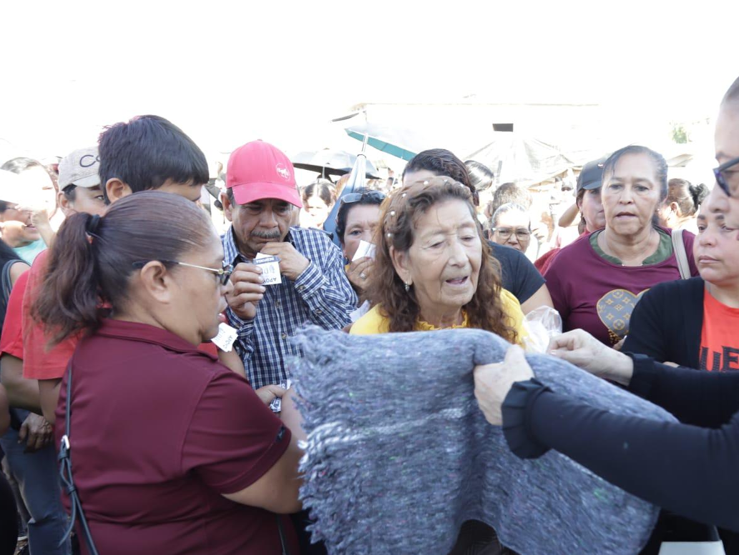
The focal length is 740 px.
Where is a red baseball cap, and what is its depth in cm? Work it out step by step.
Pixel: (261, 174)
Edge pixels: (229, 160), (300, 193)
Size in the image = sqrt((300 - 229)^2 + (193 - 160)^2) = 78 px
Actual size ≈ 19.0 cm
Distance = focal length * actual size / size in the image = 740 * 19.0 / 78 = 180.3 cm
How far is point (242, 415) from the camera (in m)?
1.06
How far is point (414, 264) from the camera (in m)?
1.47
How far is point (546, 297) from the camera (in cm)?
187.6
